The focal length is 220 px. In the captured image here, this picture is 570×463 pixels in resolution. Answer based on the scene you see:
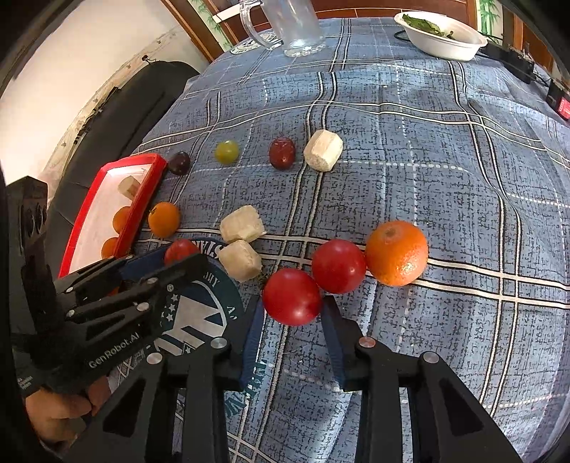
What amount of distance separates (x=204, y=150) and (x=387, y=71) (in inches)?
9.01

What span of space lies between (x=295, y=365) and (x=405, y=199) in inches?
5.11

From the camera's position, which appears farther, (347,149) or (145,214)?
(145,214)

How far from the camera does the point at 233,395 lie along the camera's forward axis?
0.405 ft

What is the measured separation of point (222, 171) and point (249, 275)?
0.388 feet

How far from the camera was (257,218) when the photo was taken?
15.3cm

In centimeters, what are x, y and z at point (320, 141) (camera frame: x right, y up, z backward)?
(2.2, 7.6, -14.8)

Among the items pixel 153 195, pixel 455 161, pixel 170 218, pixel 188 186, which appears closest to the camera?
pixel 455 161

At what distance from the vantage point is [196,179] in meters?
0.213

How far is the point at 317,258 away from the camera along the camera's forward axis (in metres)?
0.114

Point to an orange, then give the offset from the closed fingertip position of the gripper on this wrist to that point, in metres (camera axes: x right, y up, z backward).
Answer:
[397, 252], offset (0.050, 0.033, 0.032)

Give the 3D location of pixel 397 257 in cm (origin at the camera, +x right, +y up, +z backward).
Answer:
(5.1, -0.6, -9.6)

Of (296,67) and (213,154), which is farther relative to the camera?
(296,67)

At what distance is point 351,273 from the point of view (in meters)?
0.103

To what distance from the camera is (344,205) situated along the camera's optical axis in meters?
0.146

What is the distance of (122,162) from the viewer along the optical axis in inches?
10.15

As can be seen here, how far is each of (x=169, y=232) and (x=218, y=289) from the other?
0.083 meters

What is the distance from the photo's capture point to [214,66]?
0.363m
